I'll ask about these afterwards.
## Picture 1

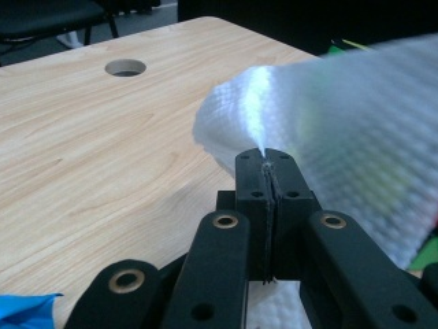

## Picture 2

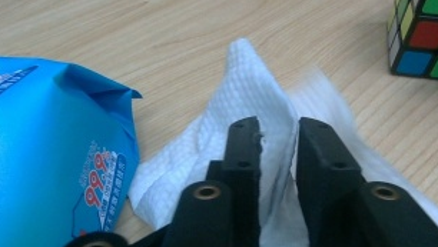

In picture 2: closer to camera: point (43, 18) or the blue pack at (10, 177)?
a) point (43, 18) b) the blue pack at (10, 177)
b
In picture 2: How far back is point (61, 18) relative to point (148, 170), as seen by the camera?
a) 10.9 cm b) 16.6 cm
a
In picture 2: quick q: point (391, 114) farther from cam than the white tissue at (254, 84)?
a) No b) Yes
b
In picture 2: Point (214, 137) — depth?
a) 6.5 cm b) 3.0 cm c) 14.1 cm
c
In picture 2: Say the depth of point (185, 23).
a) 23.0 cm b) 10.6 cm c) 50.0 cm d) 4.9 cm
a
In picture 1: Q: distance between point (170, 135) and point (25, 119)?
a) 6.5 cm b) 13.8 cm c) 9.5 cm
b
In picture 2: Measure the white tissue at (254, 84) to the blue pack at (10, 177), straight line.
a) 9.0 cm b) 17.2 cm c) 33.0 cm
a
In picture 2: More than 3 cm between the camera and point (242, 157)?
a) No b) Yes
b
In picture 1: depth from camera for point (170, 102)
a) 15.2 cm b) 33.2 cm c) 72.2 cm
b
